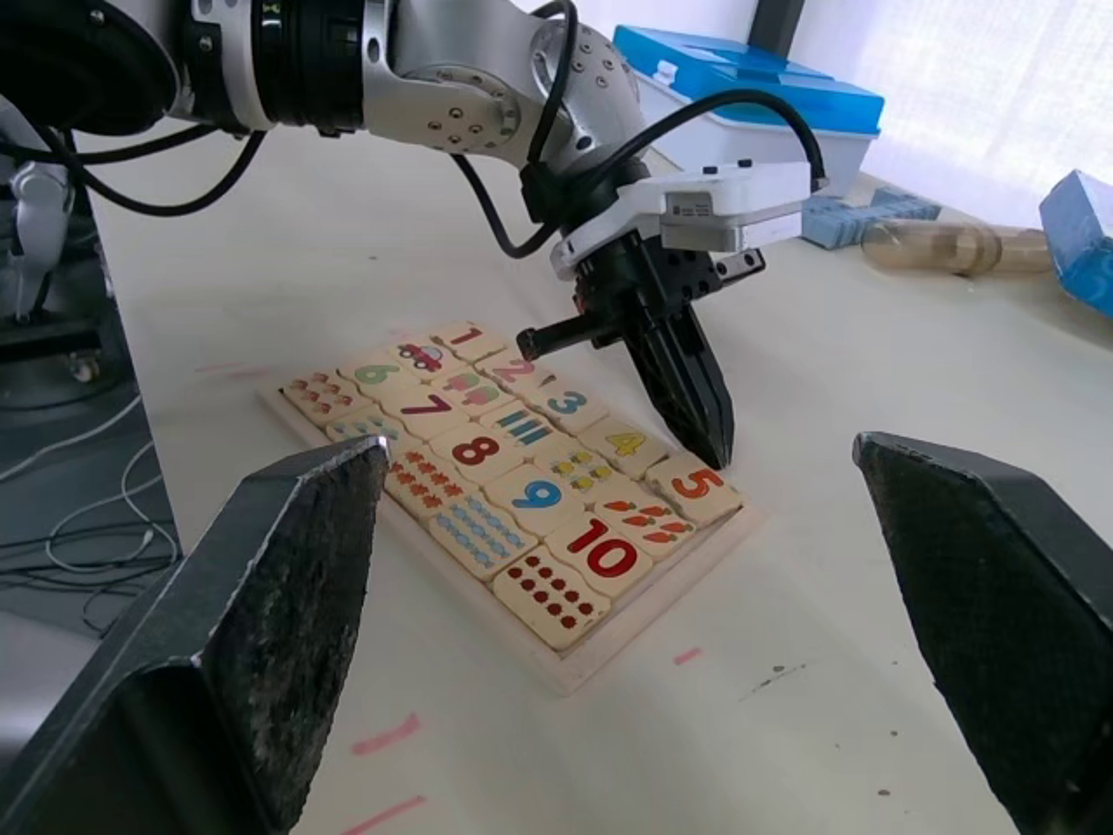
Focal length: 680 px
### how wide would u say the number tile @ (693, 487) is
3.6 cm

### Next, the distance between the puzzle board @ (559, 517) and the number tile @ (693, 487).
6.2 cm

